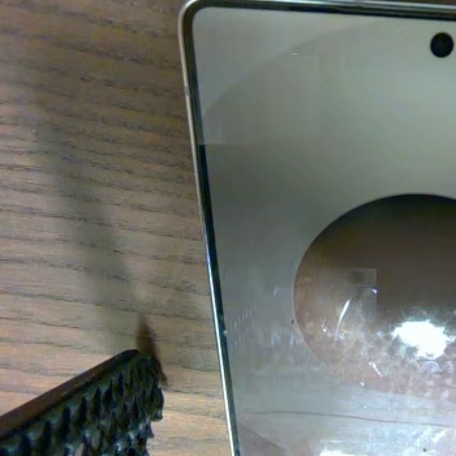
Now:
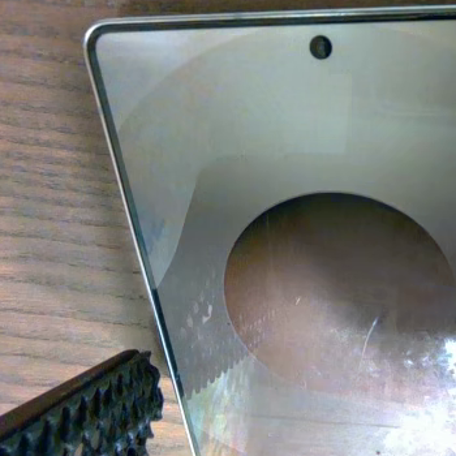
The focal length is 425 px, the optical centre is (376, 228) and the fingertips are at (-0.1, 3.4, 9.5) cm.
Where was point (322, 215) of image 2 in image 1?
[410, 216]
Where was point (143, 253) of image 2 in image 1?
[211, 243]
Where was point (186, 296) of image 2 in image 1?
[251, 290]
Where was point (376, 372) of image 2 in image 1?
[438, 373]
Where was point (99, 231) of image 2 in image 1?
[153, 217]
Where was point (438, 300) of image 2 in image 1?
out of view
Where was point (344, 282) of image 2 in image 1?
[420, 284]
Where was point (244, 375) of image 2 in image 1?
[300, 371]
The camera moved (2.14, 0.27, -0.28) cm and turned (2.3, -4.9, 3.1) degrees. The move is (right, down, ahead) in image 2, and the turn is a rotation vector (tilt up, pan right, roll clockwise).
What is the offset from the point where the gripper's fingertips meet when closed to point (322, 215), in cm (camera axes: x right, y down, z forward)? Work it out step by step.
Match in image 1: (410, 216)
Lens distortion: small
With the camera's turn undone = (410, 216) rotated by (-2.3, 4.9, -3.1) degrees = (447, 230)
Disparity in x = 447 − 322 = 125 px
Pixels from centre = 447 − 376 = 71 px
Depth = (focal length × move right − pixels from centre × move ahead) / disparity = (425 × 2.14 − 71 × (-0.28)) / 125 = (909.5 − (-19.88)) / 125 = 929.38 / 125 = 7.4 cm
Right of the camera = (x − centre x) × depth / focal length = (322 − 376) × 7.4 / 425 = -0.9 cm
Down from the camera = (y − centre y) × depth / focal length = (215 − 228) × 7.4 / 425 = -0.2 cm
From the fingertips = (right, down, depth) − fingertips = (-0.9, -0.2, 7.4) − (-0.1, 3.4, 9.5) = (-0.8, -3.6, -2.1) cm
Between the fingers? no
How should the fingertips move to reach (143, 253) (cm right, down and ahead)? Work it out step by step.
Match in image 1: (211, 243)
Lens distortion: small
With the camera's turn undone = (211, 243) rotated by (-2.3, 4.9, -3.1) degrees = (253, 267)
Disparity in x = 253 − 143 = 110 px
Pixels from centre = 253 − 376 = -123 px
Depth = (focal length × move right − pixels from centre × move ahead) / disparity = (425 × 2.14 − (-123) × (-0.28)) / 110 = (909.5 − 34.44) / 110 = 875.06 / 110 = 8.0 cm
Right of the camera = (x − centre x) × depth / focal length = (143 − 376) × 8.0 / 425 = -4.4 cm
Down from the camera = (y − centre y) × depth / focal length = (253 − 228) × 8.0 / 425 = 0.5 cm
From the fingertips = (right, down, depth) − fingertips = (-4.4, 0.5, 8.0) − (-0.1, 3.4, 9.5) = (-4.3, -2.9, -1.5) cm
Between the fingers? no
